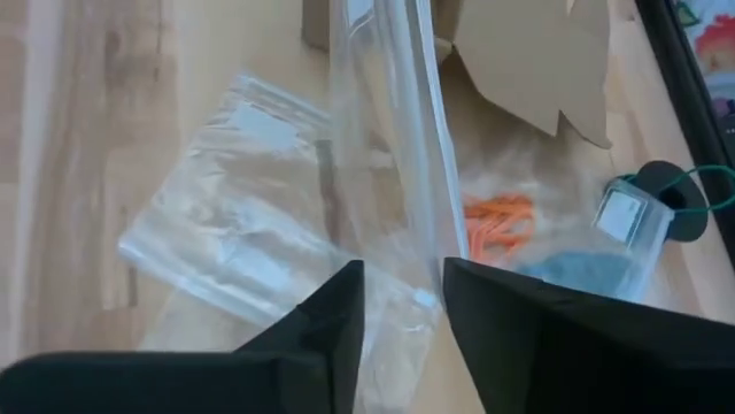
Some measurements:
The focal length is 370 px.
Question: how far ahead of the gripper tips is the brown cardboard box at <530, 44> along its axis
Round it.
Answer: 8 inches

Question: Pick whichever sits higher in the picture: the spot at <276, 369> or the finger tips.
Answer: the finger tips

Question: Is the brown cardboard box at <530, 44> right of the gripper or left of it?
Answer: right

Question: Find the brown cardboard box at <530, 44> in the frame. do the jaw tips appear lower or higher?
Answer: lower

